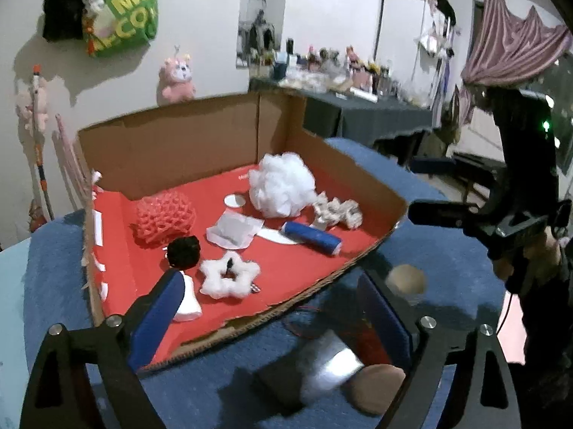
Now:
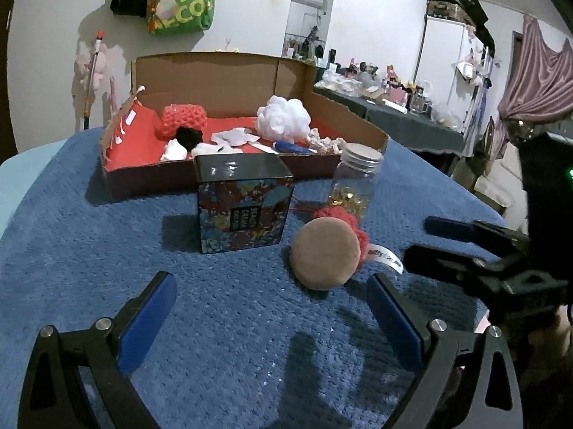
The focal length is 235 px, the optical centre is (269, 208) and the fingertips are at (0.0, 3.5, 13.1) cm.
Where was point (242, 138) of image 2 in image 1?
[246, 232]
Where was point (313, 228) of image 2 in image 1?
[373, 377]
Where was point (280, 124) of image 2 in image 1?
[285, 203]
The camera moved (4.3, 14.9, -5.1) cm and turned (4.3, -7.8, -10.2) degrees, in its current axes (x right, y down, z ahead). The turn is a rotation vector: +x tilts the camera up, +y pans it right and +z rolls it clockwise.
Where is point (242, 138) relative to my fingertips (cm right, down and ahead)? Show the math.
Match in image 1: (246, 232)
Lens distortion: small
Without the rotation = (246, 232) rotated by (-4.3, 7.8, 10.2) degrees = (272, 248)
Disparity in y = 248 - 138 = 110 px
Pixels from centre = 248 - 208 = 40 px
Depth = (focal length * move down - pixels from centre * move ahead) / disparity = (235 * 14.9 - 40 * (-5.1)) / 110 = (3501.5 - (-204)) / 110 = 3705.5 / 110 = 33.7 cm
Right of the camera: about -4.0 cm
Down from the camera: about -10.4 cm
From the fingertips = (right, down, depth) - fingertips = (-4.0, -10.4, 33.7) - (0.0, 3.5, 13.1) = (-4.0, -13.9, 20.6) cm
Would closing now pinch that exact spot? no
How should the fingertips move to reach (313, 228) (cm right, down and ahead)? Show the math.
Match in image 1: (373, 377)
Lens distortion: too large to triangulate
Depth: about 16.9 cm
Right of the camera = (x - centre x) * depth / focal length = (313 - 269) * 16.9 / 235 = 3.2 cm
Down from the camera = (y - centre y) * depth / focal length = (228 - 208) * 16.9 / 235 = 1.4 cm
From the fingertips = (right, down, depth) - fingertips = (3.2, 1.4, 16.9) - (0.0, 3.5, 13.1) = (3.2, -2.1, 3.8) cm
Would closing now pinch that exact spot? no
